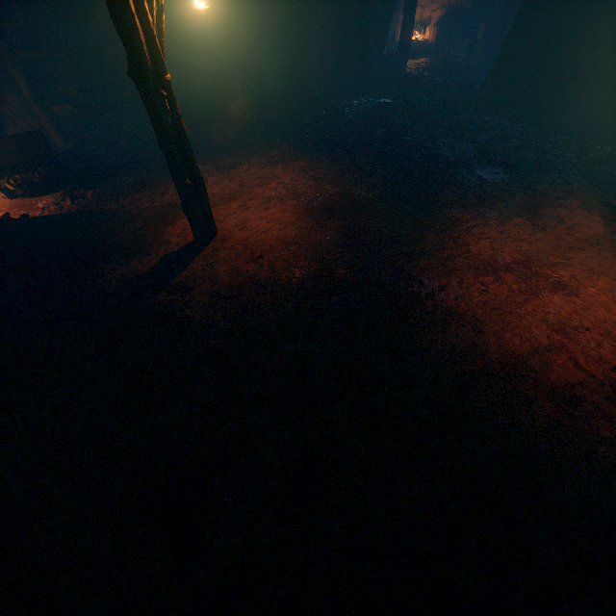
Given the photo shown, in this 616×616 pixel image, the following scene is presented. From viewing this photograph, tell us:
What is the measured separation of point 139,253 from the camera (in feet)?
22.0

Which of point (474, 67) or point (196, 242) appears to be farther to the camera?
point (474, 67)

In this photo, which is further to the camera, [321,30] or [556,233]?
[321,30]

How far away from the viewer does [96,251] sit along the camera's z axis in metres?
6.77

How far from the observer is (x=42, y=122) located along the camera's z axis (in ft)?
31.9

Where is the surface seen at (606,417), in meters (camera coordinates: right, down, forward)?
(4.01, 1.47, 4.13)

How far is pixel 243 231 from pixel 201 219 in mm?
966

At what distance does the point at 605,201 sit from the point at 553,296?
3.89 meters

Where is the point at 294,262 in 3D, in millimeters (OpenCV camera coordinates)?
(-286, -936, 6309)

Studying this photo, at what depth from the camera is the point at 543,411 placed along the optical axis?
13.9 ft

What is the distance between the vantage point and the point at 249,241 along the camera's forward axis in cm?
682

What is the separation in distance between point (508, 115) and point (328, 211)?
27.1 ft

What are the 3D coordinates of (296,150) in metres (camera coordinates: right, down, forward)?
(-0.35, -4.97, 9.73)

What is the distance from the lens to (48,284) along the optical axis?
6.14 meters

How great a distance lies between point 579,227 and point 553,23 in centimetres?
712

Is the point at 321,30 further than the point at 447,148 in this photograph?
Yes

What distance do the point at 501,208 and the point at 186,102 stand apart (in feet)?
32.7

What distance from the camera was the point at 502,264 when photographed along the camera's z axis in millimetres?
6023

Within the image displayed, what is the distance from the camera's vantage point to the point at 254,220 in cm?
725

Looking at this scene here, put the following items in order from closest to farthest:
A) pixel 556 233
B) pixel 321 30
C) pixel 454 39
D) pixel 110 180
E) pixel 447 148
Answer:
pixel 556 233
pixel 110 180
pixel 447 148
pixel 321 30
pixel 454 39

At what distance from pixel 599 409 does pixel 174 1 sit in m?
13.8

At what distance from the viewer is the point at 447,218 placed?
688cm

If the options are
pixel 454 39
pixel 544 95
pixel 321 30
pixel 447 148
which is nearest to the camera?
pixel 447 148
